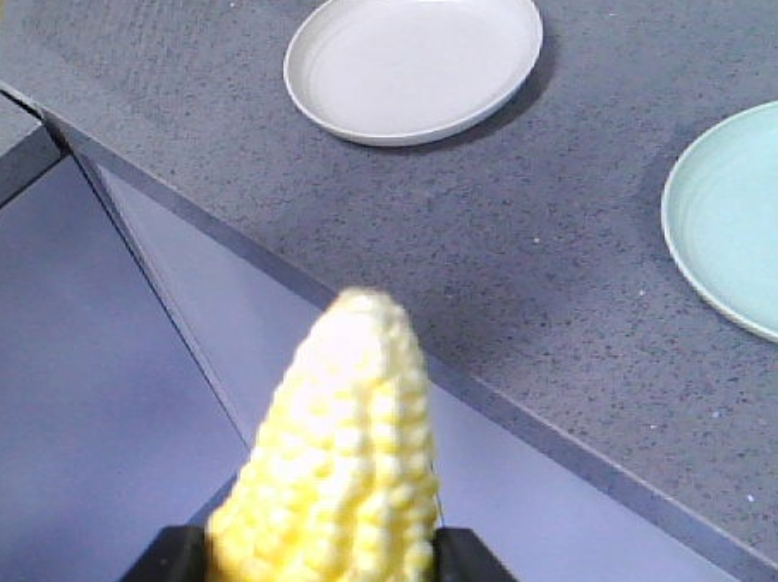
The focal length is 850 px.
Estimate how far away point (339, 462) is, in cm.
10.5
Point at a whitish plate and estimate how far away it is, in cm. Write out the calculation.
Location: (413, 62)
Edges: (284, 70), (533, 70)
Span in the image = 533 - 284 = 249 px
Real span ≈ 19.3 cm
Depth = focal length * real span / span in the image = 850 * 19.3 / 249 = 65.9 cm
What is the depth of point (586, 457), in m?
0.499
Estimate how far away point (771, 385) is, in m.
0.461
